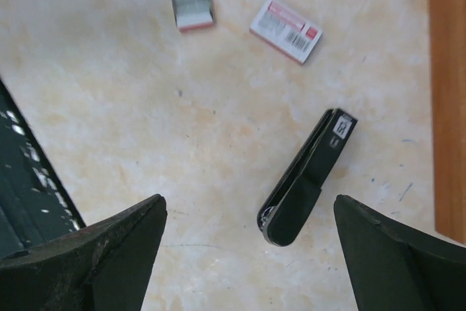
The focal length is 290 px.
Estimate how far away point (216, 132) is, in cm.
31.3
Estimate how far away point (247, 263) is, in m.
0.32
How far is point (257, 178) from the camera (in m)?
0.31
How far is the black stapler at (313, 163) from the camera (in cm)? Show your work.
Physical size ≈ 14.2 cm
Endpoints: (267, 241), (344, 112)
Apparent size = √((344 - 267)² + (241 - 112)²) = 150 px
Depth = focal length · physical size / apparent size = 290 · 14.2 / 150 = 27.5 cm
